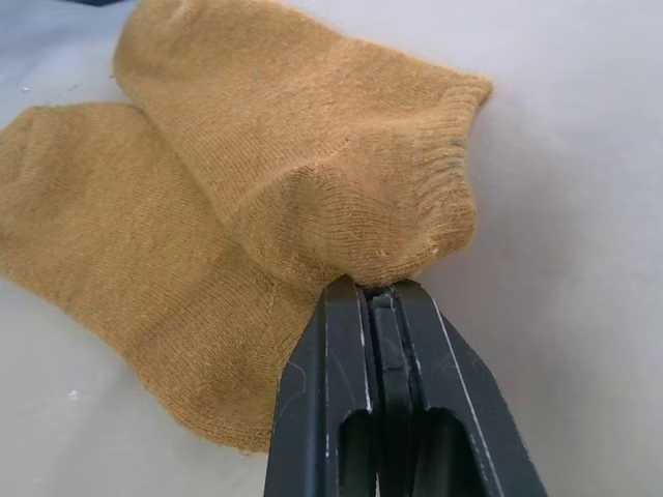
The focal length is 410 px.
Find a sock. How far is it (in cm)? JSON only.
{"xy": [286, 159], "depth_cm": 11.0}
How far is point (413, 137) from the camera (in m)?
0.104
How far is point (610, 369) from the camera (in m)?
0.092
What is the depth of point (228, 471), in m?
0.092
